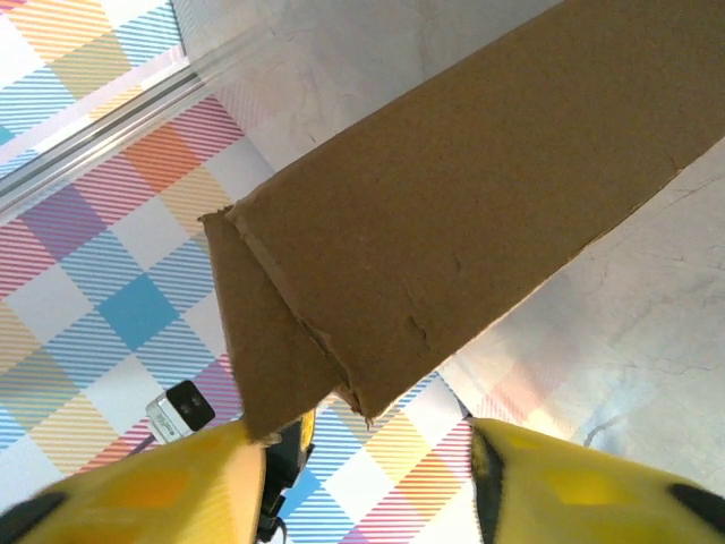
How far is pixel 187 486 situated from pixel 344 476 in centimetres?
71.5

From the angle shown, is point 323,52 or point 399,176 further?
point 323,52

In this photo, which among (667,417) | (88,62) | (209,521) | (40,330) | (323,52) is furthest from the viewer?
(40,330)

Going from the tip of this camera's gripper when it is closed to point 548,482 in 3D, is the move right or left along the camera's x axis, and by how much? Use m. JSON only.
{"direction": "right", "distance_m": 0.028}

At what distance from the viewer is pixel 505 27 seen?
0.645 feet

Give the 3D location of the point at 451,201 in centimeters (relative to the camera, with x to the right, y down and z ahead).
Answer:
(2.1, -1.6, 9.9)

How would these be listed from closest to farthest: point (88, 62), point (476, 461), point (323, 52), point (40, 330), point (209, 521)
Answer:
point (209, 521), point (476, 461), point (323, 52), point (88, 62), point (40, 330)

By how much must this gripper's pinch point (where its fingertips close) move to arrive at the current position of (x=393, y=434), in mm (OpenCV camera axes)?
(59, 234, 650)

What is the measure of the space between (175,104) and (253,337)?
0.74 meters

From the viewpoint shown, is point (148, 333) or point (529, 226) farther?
point (148, 333)

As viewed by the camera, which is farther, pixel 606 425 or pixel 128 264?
pixel 128 264

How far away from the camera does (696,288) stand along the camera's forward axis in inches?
8.18

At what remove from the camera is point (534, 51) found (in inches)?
4.45

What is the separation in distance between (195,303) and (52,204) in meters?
0.26

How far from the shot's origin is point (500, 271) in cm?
9.5

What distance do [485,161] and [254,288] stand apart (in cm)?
5.9

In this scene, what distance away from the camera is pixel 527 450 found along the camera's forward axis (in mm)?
74

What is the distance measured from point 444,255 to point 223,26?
475 mm

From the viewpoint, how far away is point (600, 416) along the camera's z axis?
0.36 meters

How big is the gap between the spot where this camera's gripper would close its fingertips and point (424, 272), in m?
0.04

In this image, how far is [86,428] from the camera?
64.5 cm

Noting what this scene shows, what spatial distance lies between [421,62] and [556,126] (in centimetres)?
17.3

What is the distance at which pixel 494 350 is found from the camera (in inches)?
18.02

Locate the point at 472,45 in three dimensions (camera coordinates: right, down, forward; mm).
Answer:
(57, -113, 219)

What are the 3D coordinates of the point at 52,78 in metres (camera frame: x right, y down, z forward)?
(-0.372, -0.238, 0.538)

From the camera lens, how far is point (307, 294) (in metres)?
0.09

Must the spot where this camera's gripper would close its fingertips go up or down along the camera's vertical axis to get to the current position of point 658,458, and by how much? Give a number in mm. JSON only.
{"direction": "down", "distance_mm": 106}
